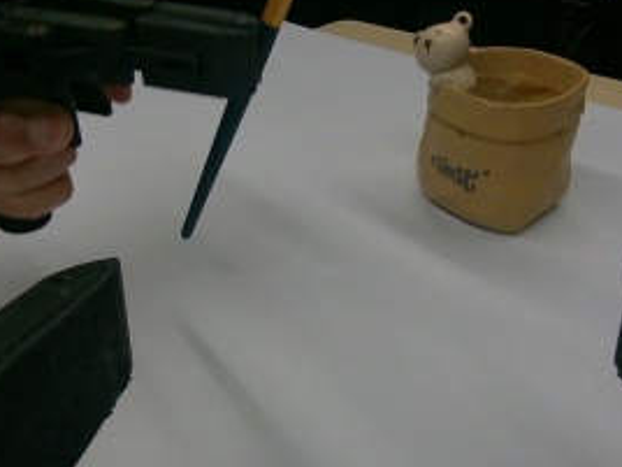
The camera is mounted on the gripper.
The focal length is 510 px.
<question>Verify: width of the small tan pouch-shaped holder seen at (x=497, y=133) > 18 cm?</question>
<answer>no</answer>
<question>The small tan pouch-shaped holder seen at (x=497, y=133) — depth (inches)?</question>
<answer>The depth of the small tan pouch-shaped holder seen at (x=497, y=133) is 9.5 in.</answer>
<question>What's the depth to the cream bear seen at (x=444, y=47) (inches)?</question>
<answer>The cream bear seen at (x=444, y=47) appears at a camera distance of 9.6 in.</answer>
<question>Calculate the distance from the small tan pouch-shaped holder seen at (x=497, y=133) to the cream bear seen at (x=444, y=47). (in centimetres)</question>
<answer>The vector from the small tan pouch-shaped holder seen at (x=497, y=133) to the cream bear seen at (x=444, y=47) has a length of 4.9 cm.</answer>
